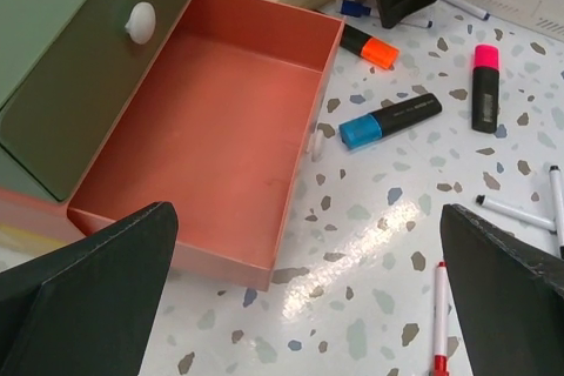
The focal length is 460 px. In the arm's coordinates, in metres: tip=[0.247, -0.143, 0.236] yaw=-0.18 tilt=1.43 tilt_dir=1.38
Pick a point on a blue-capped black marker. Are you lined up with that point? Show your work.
Blue-capped black marker: at (366, 129)
Spot straight below the gripper: (297, 340)
Offset right in the picture ≈ 0.057 m
Offset up in the picture ≈ 0.177 m
Picture right, in the arm's axes = (cos(yaw), sin(yaw)) = (cos(-0.18), sin(-0.18)) = (0.984, -0.179)
Picture up, in the arm's axes = (-sin(yaw), cos(yaw)) = (0.179, 0.984)
Move = offset right × picture right + offset up × picture up = 0.057 × (0.984, -0.179) + 0.177 × (0.179, 0.984) = (0.088, 0.164) m
Goal = tip + move = (0.247, -0.143) + (0.088, 0.164) = (0.335, 0.021) m
Distance to move = √(0.088² + 0.164²) = 0.186 m
Lined up (within 0.02 m)? 0.186 ≥ 0.02, so no
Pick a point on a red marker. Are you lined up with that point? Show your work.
Red marker: at (438, 375)
Spot straight below the gripper: (297, 340)
Offset right in the picture ≈ 0.100 m
Offset up in the picture ≈ -0.024 m
Picture right, in the arm's axes = (cos(yaw), sin(yaw)) = (cos(-0.18), sin(-0.18)) = (0.984, -0.179)
Picture up, in the arm's axes = (-sin(yaw), cos(yaw)) = (0.179, 0.984)
Move = offset right × picture right + offset up × picture up = 0.100 × (0.984, -0.179) + (-0.024) × (0.179, 0.984) = (0.094, -0.042) m
Goal = tip + move = (0.247, -0.143) + (0.094, -0.042) = (0.341, -0.185) m
Distance to move = √(0.094² + (-0.042)²) = 0.103 m
Lined up (within 0.02 m)? 0.103 ≥ 0.02, so no
